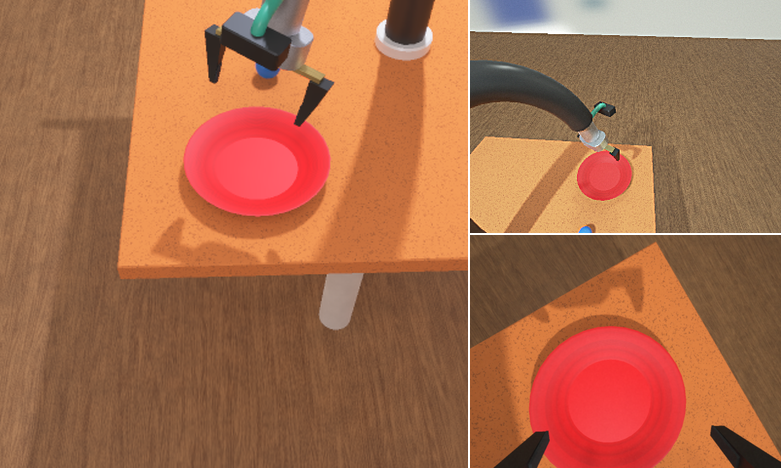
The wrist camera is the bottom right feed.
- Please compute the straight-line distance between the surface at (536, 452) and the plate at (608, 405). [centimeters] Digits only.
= 15.2
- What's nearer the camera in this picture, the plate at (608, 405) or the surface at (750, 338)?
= plate at (608, 405)
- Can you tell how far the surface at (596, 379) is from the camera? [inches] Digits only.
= 9.7
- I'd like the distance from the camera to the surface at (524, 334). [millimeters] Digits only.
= 234
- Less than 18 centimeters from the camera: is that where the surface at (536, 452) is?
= Yes.
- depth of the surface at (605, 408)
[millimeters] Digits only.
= 249
